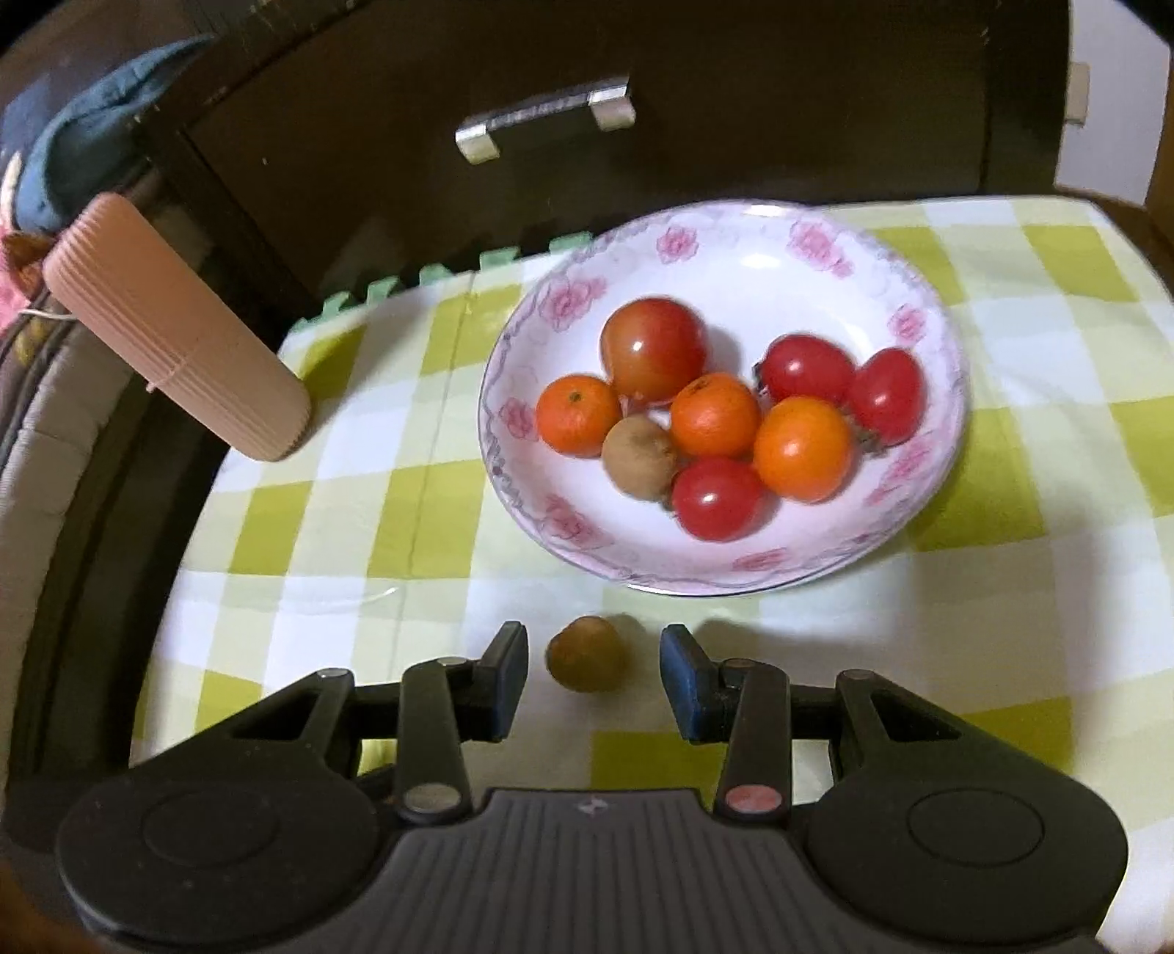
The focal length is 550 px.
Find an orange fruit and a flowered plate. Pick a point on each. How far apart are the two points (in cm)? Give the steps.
Orange fruit: pixel (577, 412), depth ≈ 19.5 cm
Flowered plate: pixel (760, 269), depth ≈ 22.1 cm
Offset in the image plane ≈ 10.9 cm
Depth offset = 22.1 - 19.5 = 2.6 cm
Total distance = √(offset in the image plane² + depth offset²) = √(10.9² + 2.6²) = 11.2 cm
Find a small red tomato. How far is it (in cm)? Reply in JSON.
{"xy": [886, 395], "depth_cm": 15.4}
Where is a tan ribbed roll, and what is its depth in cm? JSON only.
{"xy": [271, 405], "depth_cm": 26.2}
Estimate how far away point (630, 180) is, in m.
0.253
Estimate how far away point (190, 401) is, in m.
0.226
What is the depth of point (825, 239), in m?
0.199
